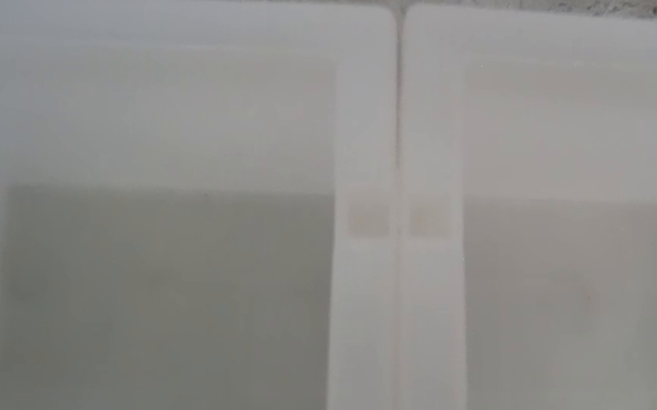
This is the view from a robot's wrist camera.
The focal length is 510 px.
Q1. For this image, determine the depth of pixel (366, 91). Round it.
A1. 3 in

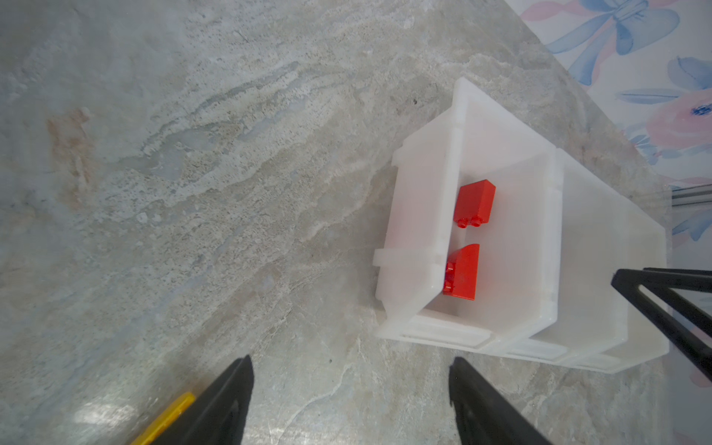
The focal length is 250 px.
Q2. For this image, determine the depth of pixel (312, 168). Round it.
A2. 8 in

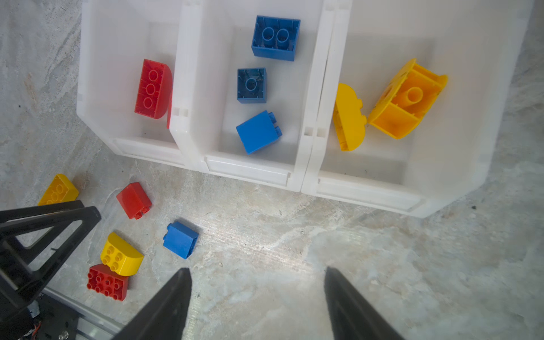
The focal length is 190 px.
Q3. For this image, determine the depth of pixel (86, 244). Round it.
A3. 12 in

